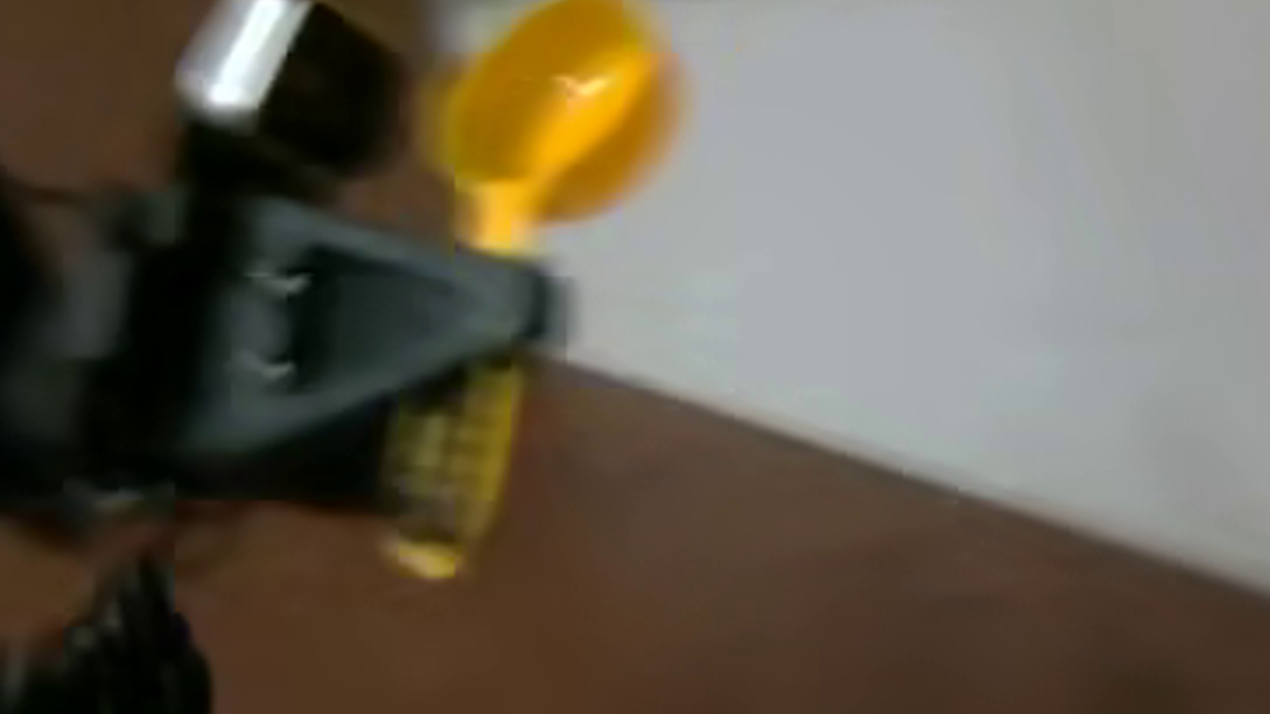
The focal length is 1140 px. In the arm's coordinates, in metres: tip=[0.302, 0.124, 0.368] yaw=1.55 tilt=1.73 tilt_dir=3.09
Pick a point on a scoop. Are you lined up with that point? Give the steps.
Scoop: at (551, 103)
Where the gripper would land, going straight down: below the image
Offset right in the image ≈ -0.046 m
Offset up in the image ≈ 0.218 m
Image right, in the arm's axes = (cos(yaw), sin(yaw)) = (cos(1.55), sin(1.55)) = (0.021, 1.000)
Image up, in the arm's axes = (-sin(yaw), cos(yaw)) = (-1.000, 0.021)
Move = offset right × image right + offset up × image up = -0.046 × (0.021, 1.000) + 0.218 × (-1.000, 0.021) = (-0.219, -0.041) m
New position = tip + move = (0.302, 0.124) + (-0.219, -0.041) = (0.083, 0.083) m
Distance to move = √((-0.219)² + (-0.041)²) = 0.223 m
Lined up (within 0.02 m)? 0.223 ≥ 0.02, so no
